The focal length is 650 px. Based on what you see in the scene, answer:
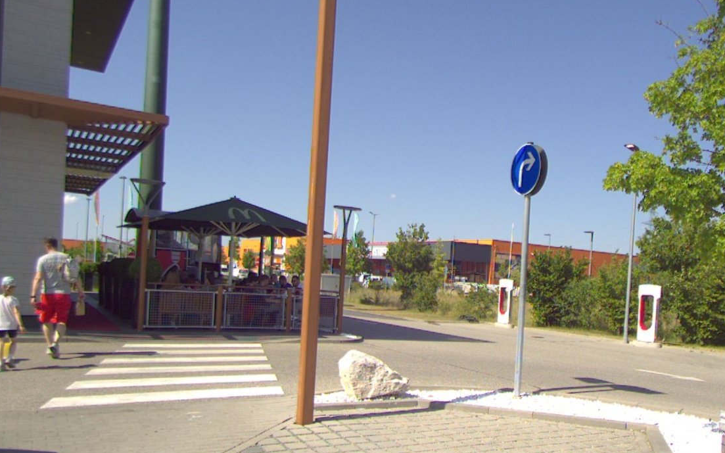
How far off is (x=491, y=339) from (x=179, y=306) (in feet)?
25.0

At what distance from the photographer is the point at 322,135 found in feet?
21.1

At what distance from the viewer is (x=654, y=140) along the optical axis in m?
5.28

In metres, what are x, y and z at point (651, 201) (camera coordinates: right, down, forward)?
(2.43, -0.20, 5.31)

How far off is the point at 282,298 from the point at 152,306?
2.81 m

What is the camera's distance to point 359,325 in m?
18.5

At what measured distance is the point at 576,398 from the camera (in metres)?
7.48

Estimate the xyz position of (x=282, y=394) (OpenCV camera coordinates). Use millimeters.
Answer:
(-917, 1856, 7401)

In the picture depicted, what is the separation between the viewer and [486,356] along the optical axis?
11938mm

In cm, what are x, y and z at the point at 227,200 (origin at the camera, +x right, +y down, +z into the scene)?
(-315, -55, 1561)

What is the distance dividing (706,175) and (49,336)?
897cm

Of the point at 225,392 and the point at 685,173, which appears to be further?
the point at 225,392

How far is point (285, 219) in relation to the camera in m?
15.6

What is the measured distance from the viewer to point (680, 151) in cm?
533

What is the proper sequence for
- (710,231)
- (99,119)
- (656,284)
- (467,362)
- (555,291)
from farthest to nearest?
1. (555,291)
2. (656,284)
3. (99,119)
4. (467,362)
5. (710,231)

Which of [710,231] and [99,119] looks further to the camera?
[99,119]

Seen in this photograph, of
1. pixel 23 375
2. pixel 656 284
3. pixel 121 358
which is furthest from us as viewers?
pixel 656 284

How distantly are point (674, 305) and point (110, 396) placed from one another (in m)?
18.7

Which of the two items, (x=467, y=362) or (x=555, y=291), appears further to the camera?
(x=555, y=291)

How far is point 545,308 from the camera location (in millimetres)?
26567

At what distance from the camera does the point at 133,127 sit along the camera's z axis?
1346 cm

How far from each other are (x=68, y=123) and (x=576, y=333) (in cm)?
1584

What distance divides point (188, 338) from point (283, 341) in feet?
6.03
